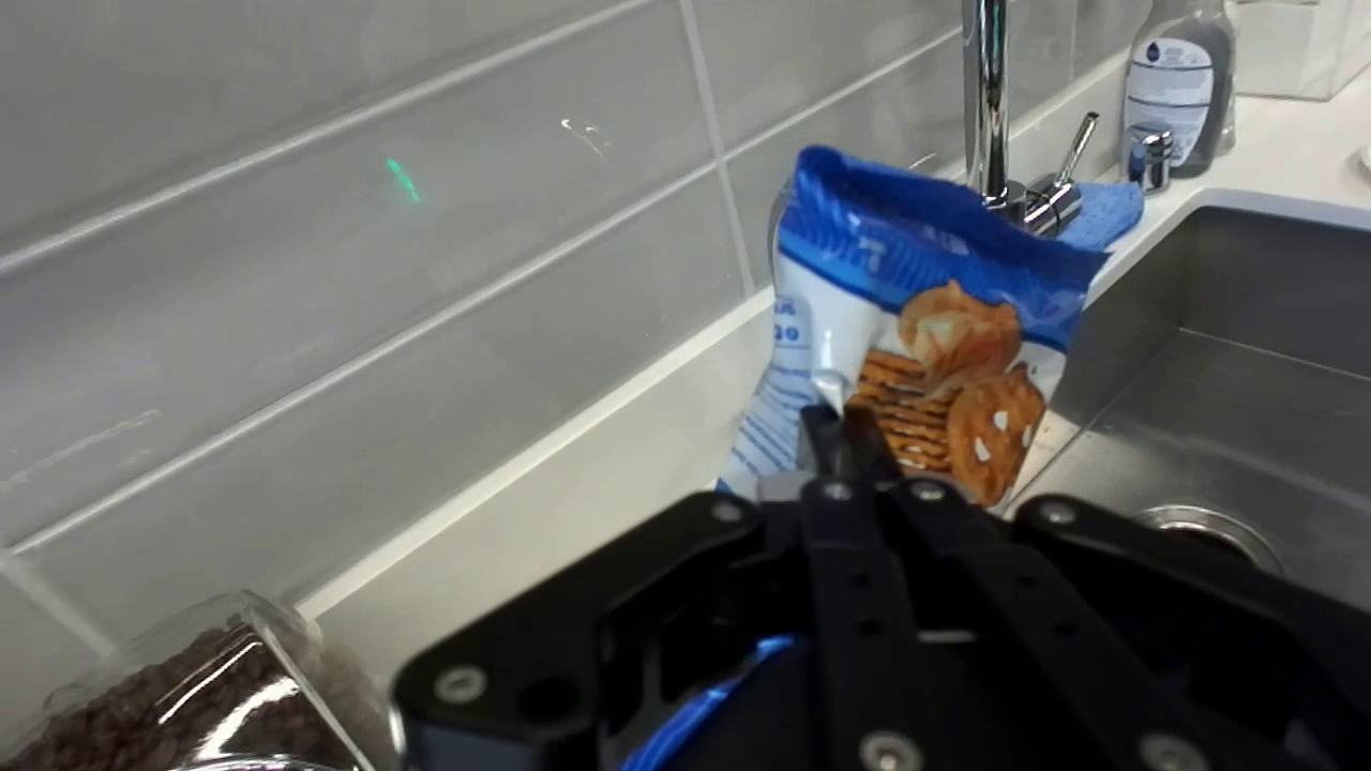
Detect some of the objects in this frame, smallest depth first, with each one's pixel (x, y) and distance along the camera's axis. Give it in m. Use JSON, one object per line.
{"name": "clear coffee bean jar", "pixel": [237, 681], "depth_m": 0.297}
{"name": "chrome faucet", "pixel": [1048, 203], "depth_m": 0.639}
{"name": "blue cloth", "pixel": [1108, 211], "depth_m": 0.699}
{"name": "clear soap bottle", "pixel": [1180, 73], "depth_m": 0.706}
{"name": "stainless steel sink", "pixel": [1219, 391], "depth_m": 0.774}

